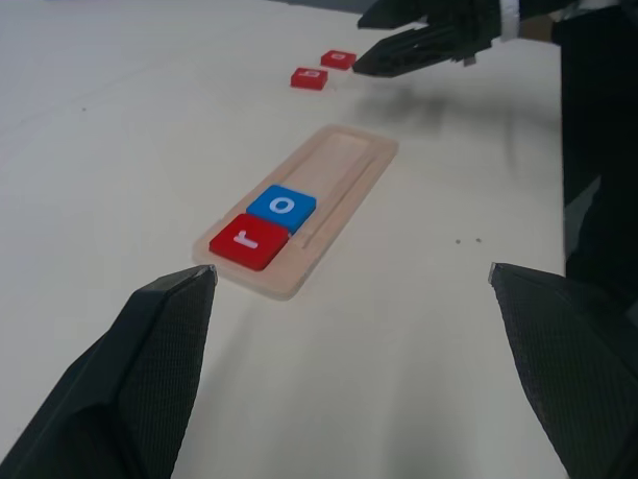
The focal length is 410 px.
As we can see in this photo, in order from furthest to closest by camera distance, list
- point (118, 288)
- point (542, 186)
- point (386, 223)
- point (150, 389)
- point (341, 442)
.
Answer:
1. point (542, 186)
2. point (386, 223)
3. point (118, 288)
4. point (341, 442)
5. point (150, 389)

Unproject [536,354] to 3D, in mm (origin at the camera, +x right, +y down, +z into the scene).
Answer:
(45, 24, 83)

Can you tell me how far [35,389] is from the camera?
0.153 meters

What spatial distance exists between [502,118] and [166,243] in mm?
299

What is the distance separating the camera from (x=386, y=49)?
29.4cm

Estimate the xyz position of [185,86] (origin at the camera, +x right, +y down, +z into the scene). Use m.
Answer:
(-0.121, -0.139, 0.372)

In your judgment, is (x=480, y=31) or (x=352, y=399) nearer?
(x=352, y=399)

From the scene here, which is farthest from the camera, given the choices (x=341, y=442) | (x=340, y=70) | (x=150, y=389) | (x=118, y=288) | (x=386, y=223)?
(x=340, y=70)

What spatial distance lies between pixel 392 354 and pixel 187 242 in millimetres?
120

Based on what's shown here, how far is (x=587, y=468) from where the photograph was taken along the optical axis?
67 millimetres

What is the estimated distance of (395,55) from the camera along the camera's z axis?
0.966ft

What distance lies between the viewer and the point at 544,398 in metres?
0.081

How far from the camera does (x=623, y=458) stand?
6.0cm

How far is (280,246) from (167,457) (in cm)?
14.3

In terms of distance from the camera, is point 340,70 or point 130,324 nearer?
point 130,324

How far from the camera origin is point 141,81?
37.5 cm

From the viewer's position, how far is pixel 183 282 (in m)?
0.087

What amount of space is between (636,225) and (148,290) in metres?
0.815

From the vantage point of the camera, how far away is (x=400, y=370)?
168 mm

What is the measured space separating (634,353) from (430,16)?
1.019 ft

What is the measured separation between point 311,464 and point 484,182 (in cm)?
21.5

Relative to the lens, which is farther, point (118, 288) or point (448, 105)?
point (448, 105)

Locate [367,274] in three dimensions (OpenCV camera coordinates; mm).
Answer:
(25, 18, 209)
